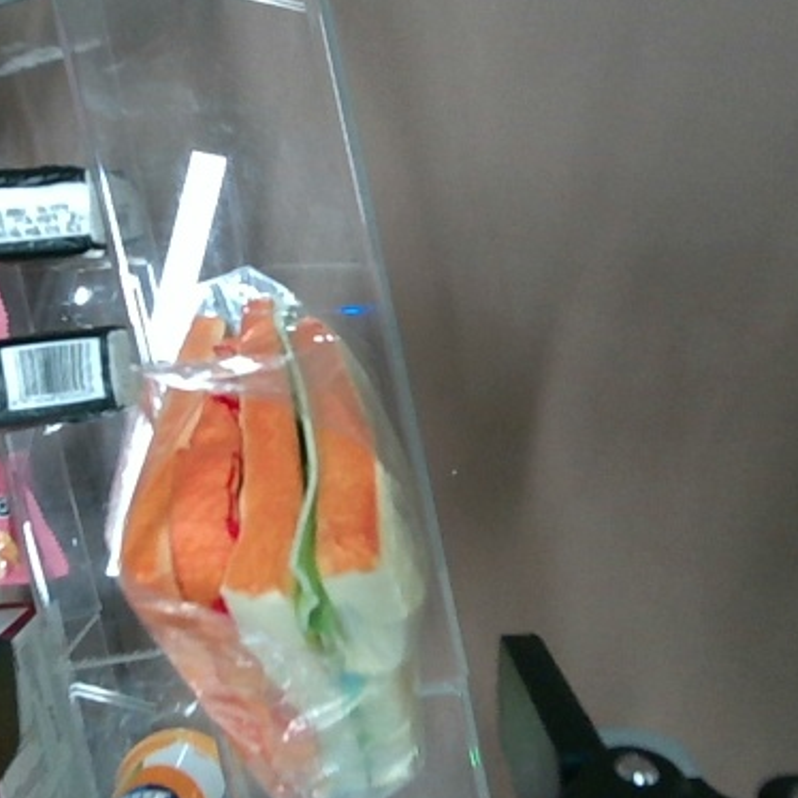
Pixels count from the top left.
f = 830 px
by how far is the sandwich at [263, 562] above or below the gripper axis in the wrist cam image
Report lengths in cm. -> 2.0 up
